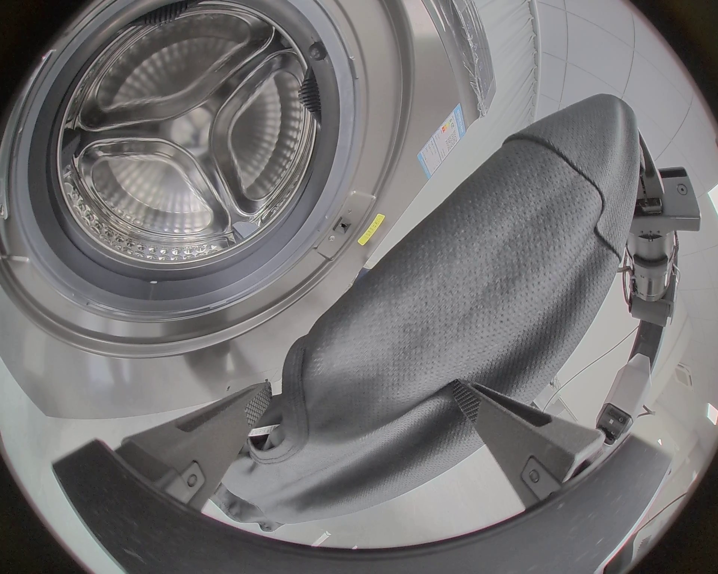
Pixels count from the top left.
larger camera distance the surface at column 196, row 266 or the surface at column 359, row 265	the surface at column 359, row 265
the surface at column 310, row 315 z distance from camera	35.1cm
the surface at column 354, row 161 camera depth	19.6cm
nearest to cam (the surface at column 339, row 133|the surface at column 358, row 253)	the surface at column 339, row 133
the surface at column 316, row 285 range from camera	30.1cm
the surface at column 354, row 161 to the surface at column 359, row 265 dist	18.0cm
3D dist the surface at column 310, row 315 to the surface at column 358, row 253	14.3cm
